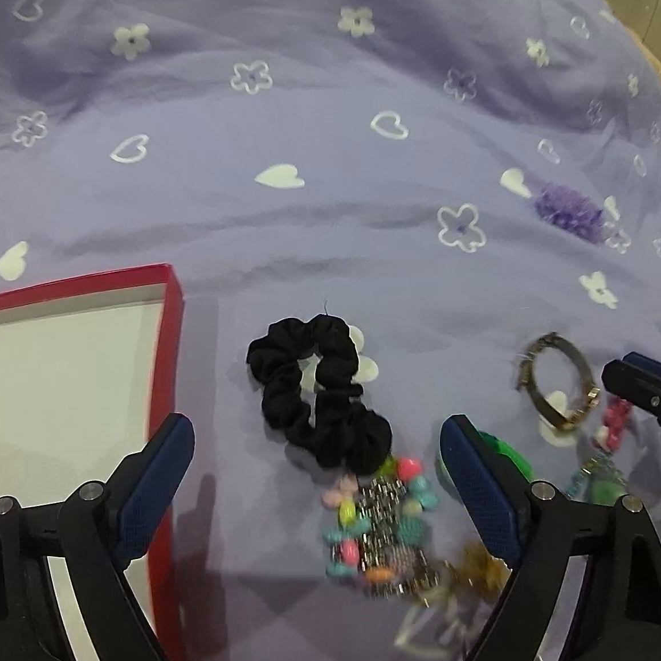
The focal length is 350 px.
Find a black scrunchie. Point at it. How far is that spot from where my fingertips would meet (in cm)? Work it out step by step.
Where the fingertips would meet: at (316, 415), depth ≈ 13.1 cm
Black scrunchie: at (347, 433), depth ≈ 14.9 cm
Ahead = object depth − fingertip depth = 14.9 − 13.1 = 1.8 cm
Right of the fingertips ≈ 1.4 cm
Down from the fingertips ≈ 1.3 cm
Straight-line distance = √(ahead² + right² + down²) = √(1.8² + 1.4² + 1.3²) = 2.6 cm
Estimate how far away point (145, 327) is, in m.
0.19
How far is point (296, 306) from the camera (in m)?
0.20
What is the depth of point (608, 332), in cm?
20.7
